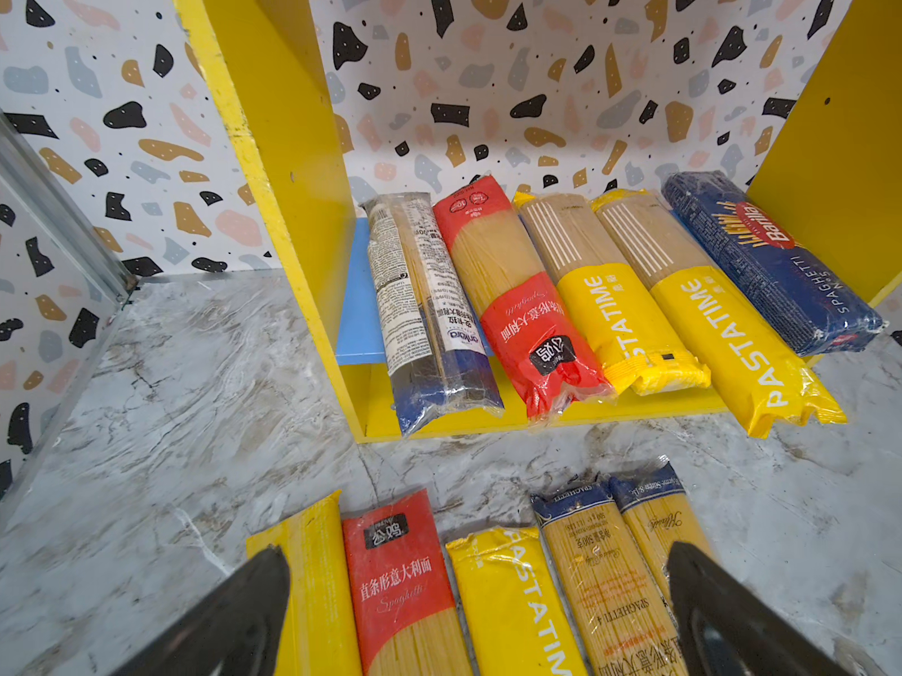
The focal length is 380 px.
- A scanner reads this picture one horizontal line at a time, beginning with the top line. Which of the red pack located at (399,581) or the Barilla pack located at (823,320) does it reach first?
- The Barilla pack.
- If the Barilla pack located at (823,320) got shoved away from the red pack located at (399,581), would it move to the right from the camera's view?
- Yes.
- Suppose the image is cut in two down the middle and only the left piece is saved. Is the Barilla pack located at (823,320) in the saved piece?
- No.
- In the camera image, does the red pack located at (399,581) fail to be on the gripper's right?
- Yes.
- With a gradient filter shading the upper part of the frame, which of the Barilla pack located at (823,320) or the red pack located at (399,581) receives heavier shading?
- The Barilla pack.
